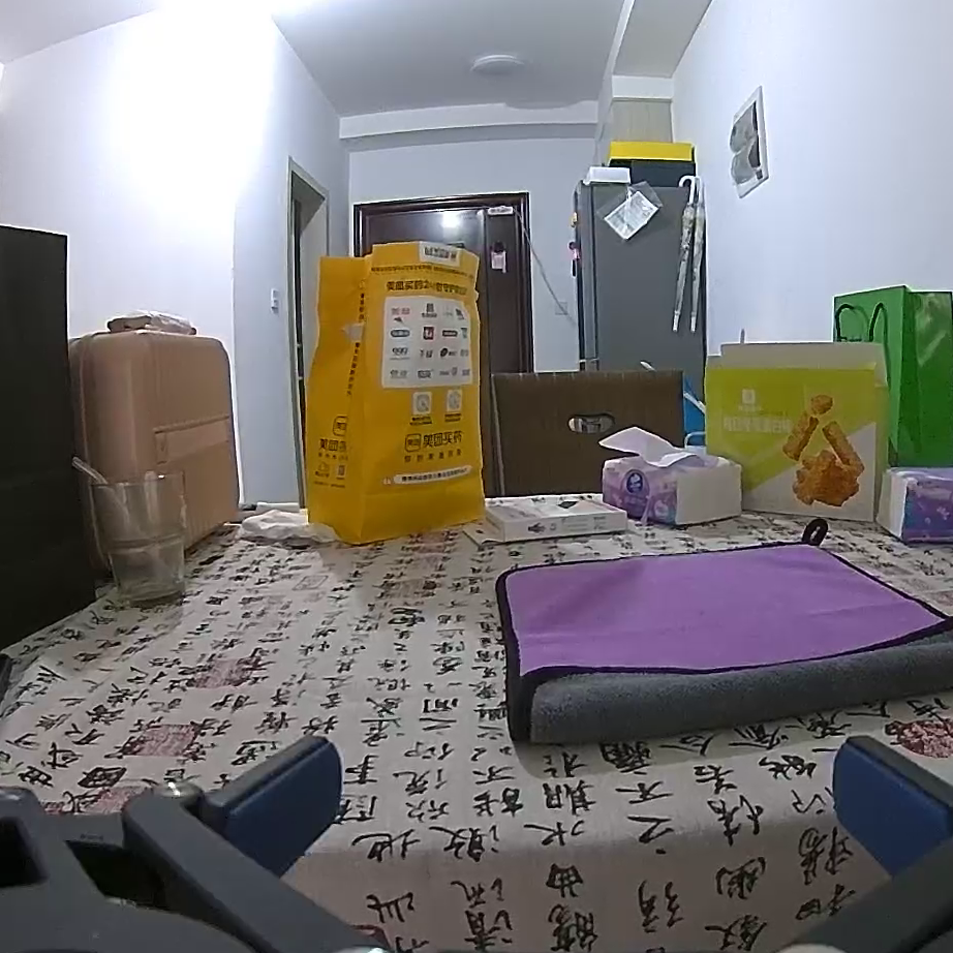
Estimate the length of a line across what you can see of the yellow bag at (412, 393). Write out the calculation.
Real size ≈ 18.5 cm
Endpoints: (308, 393), (479, 393)
Size in the image = 479 - 308 = 171 px
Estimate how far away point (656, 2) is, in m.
2.687
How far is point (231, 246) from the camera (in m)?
2.647
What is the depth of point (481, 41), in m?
3.307
